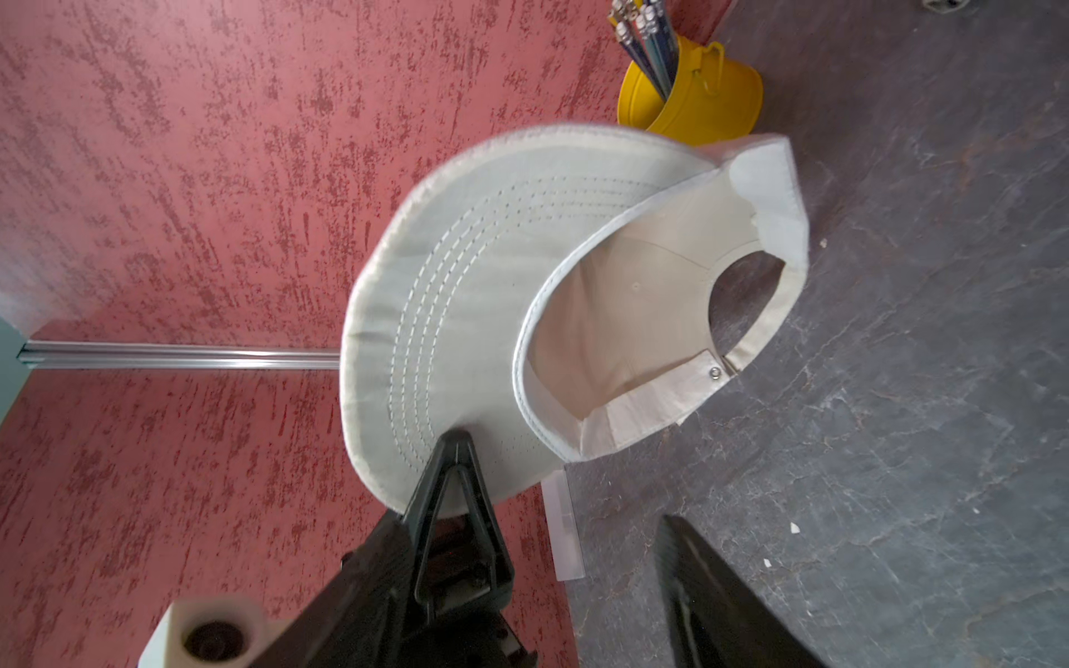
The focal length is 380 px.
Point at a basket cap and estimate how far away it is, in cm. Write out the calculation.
Pixel: (529, 312)
Edge pixels: (340, 385), (798, 192)
Apparent size = √((798 − 340)² + (385 − 192)²) = 497 px
Physical size ≈ 22.6 cm
Depth = focal length × physical size ÷ apparent size = 380 × 22.6 ÷ 497 = 17.3 cm
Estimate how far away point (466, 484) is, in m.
0.18
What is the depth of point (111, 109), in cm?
41.4
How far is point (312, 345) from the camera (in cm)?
83.9
